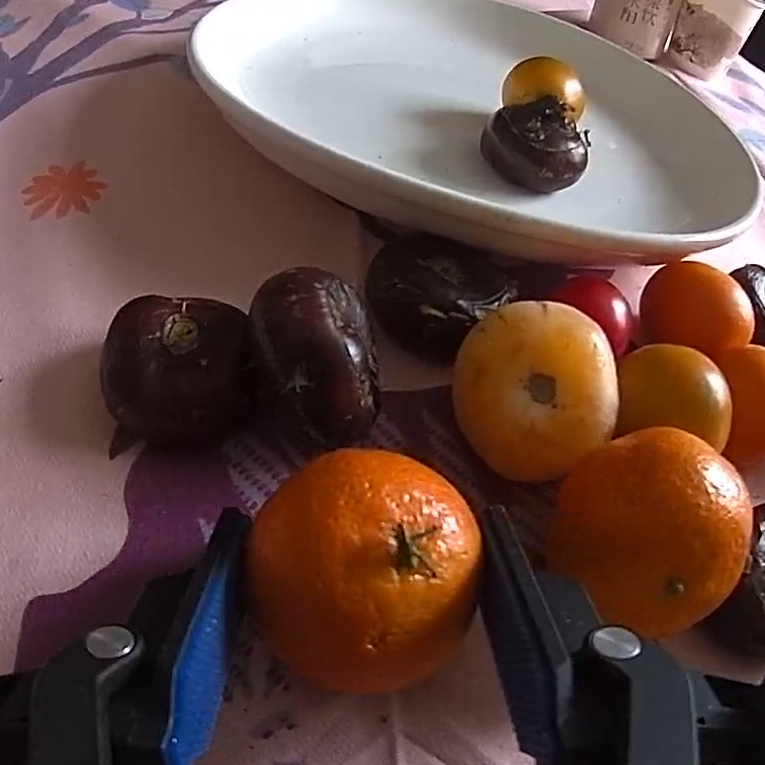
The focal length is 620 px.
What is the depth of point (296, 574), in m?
0.096
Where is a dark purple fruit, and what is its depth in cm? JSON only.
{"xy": [174, 366], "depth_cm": 13.8}
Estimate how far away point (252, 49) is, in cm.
25.4
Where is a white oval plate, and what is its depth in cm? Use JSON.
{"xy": [365, 87], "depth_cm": 26.8}
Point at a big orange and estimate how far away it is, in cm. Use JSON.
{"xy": [365, 548], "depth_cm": 9.5}
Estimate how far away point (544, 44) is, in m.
0.322
